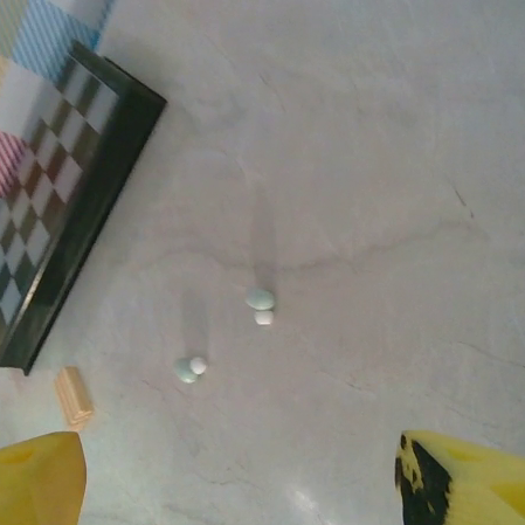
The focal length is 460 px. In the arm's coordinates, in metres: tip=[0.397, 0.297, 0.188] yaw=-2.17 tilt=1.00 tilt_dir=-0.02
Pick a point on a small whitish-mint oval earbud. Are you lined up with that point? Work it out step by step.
Small whitish-mint oval earbud: pixel (258, 298)
Spot straight below the gripper: (472, 440)
Gap right in the picture ≈ -0.115 m
Gap up in the picture ≈ 0.090 m
Picture right, in the arm's axes = (cos(yaw), sin(yaw)) = (cos(-2.17), sin(-2.17)) = (-0.564, -0.826)
Picture up, in the arm's axes = (-sin(yaw), cos(yaw)) = (0.826, -0.564)
Move = gap right × picture right + gap up × picture up = -0.115 × (-0.564, -0.826) + 0.090 × (0.826, -0.564) = (0.139, 0.044) m
Goal = tip + move = (0.397, 0.297) + (0.139, 0.044) = (0.536, 0.341) m
Distance to move = √(0.139² + 0.044²) = 0.146 m
Lined up (within 0.02 m)? 0.146 ≥ 0.02, so no
